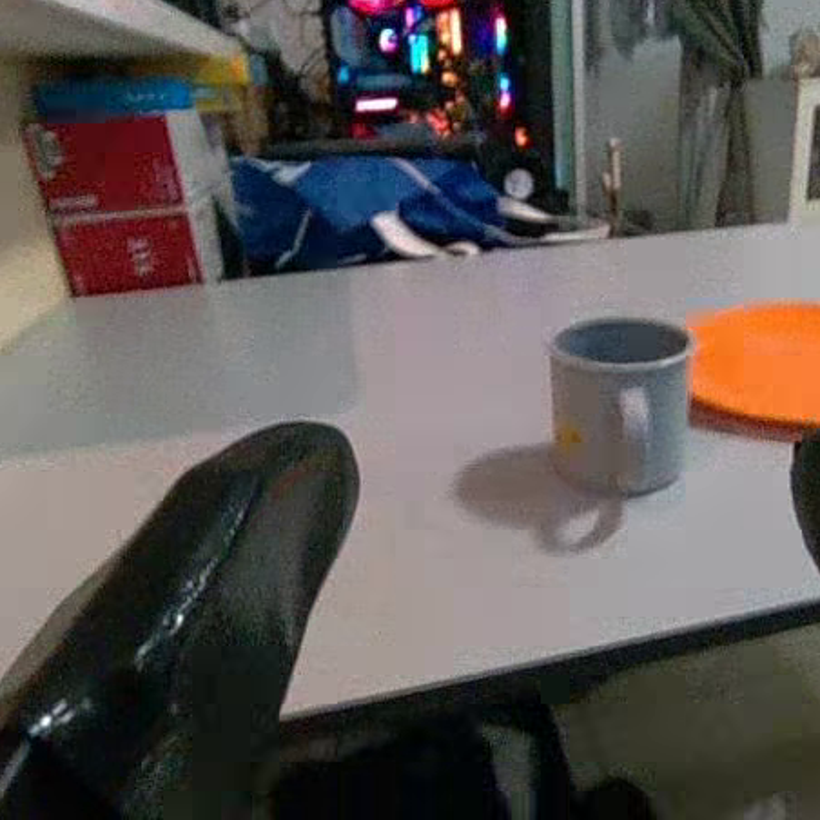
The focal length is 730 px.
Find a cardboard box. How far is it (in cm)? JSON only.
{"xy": [135, 162], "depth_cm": 82.1}
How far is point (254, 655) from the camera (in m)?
0.071
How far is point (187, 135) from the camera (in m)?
0.880
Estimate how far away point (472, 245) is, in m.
1.059
